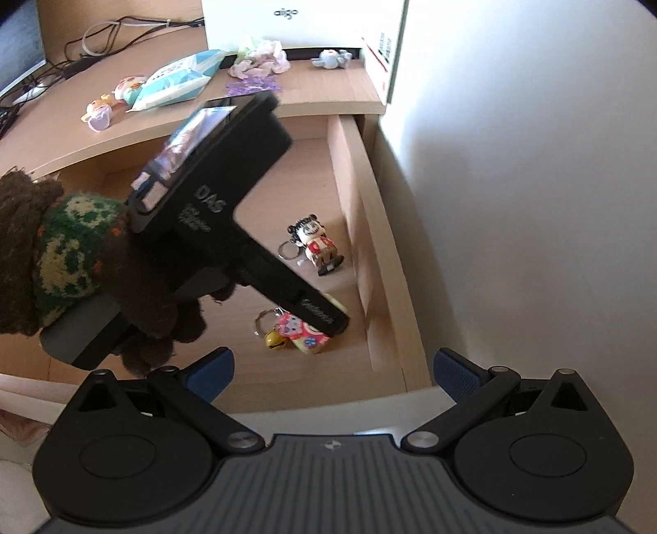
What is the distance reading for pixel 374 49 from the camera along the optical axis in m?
0.278

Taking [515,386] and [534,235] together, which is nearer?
[515,386]

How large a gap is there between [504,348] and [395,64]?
0.263 metres

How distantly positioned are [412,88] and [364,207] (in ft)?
0.384

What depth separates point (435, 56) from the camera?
167 millimetres

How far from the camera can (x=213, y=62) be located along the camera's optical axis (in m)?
0.282

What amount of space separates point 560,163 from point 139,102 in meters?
0.380

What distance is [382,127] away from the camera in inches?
12.06

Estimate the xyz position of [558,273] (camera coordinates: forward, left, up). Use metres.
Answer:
(0.107, -0.098, 0.003)

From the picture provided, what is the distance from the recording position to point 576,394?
63 millimetres

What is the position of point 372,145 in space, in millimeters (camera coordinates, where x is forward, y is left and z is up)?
(348, -47, 167)

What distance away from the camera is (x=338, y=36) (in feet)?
1.024

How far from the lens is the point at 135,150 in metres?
0.370

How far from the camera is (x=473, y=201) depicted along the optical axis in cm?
16.9

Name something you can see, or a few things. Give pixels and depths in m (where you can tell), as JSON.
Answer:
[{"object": "doll keychain", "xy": [318, 244], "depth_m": 0.307}, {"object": "worktop", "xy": [320, 93], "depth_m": 0.289}, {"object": "glove", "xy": [78, 246]}]

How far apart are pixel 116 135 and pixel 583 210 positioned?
39.4 cm

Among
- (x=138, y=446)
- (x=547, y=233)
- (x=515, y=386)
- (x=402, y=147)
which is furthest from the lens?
(x=402, y=147)

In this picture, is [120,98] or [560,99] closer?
[560,99]
